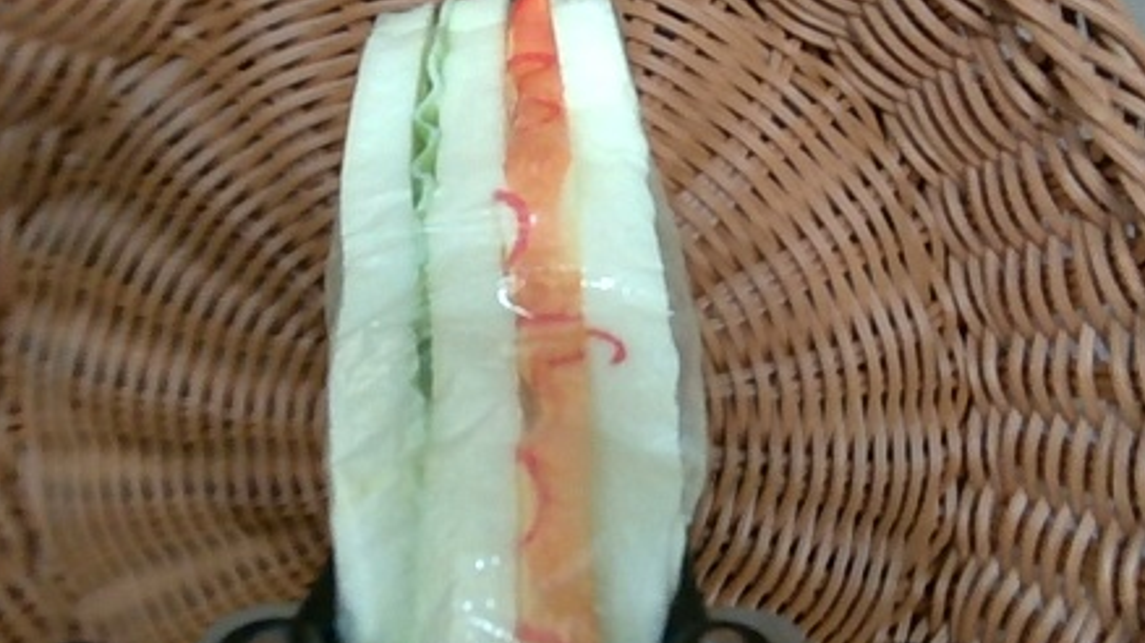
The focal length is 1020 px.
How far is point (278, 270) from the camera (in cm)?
22.8
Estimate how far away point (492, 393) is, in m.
0.138
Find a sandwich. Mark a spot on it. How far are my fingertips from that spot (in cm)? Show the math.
Where the fingertips would meet: pixel (522, 560), depth ~ 16.3 cm
Sandwich: pixel (505, 435), depth ~ 13.5 cm
Forward = object depth - fingertip depth = 13.5 - 16.3 = -2.8 cm
Right of the fingertips ~ 0.0 cm
Down from the fingertips ~ -2.6 cm
Distance = sqrt(forward**2 + right**2 + down**2) = sqrt((-2.8)**2 + 0.0**2 + (-2.6)**2) = 3.8 cm
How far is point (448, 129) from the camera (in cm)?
15.6
